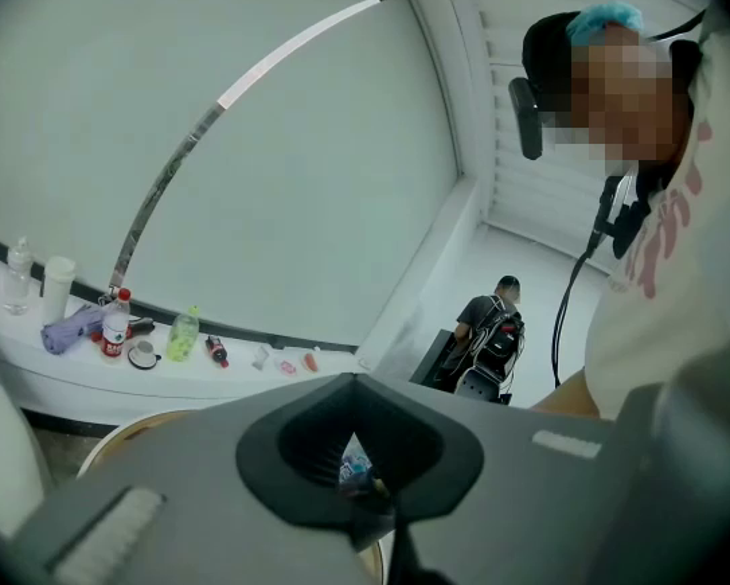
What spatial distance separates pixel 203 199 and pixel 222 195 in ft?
0.214

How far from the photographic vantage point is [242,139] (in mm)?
494

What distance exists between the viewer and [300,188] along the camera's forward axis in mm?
752

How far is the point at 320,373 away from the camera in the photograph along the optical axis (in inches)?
47.12

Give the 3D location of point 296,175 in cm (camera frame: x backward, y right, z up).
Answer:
(-70.9, -27.4, 47.1)

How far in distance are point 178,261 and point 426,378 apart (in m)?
2.012

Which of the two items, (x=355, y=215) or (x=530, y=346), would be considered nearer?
(x=355, y=215)

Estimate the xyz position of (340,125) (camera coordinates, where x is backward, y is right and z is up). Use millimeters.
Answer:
(-727, -101, 740)

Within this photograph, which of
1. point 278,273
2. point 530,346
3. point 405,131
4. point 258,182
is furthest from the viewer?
point 530,346

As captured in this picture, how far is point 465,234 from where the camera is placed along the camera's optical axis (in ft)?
7.384

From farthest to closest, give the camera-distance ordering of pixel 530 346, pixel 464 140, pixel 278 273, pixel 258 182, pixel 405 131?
pixel 530 346, pixel 464 140, pixel 405 131, pixel 278 273, pixel 258 182

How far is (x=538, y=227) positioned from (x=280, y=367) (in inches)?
128.35

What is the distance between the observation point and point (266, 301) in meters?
0.886

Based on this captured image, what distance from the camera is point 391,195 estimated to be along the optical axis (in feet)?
4.018

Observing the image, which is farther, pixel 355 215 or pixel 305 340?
pixel 305 340

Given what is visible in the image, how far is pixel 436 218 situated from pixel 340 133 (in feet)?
4.662

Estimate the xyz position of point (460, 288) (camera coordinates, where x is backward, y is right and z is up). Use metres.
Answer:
(-2.594, 1.284, 0.044)

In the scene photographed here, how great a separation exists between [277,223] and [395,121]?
2.995 ft

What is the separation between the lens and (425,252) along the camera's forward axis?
1869 millimetres

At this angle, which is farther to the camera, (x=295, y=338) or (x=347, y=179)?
(x=295, y=338)

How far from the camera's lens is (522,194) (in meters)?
1.940

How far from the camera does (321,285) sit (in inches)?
44.20

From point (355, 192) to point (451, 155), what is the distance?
131.7 cm
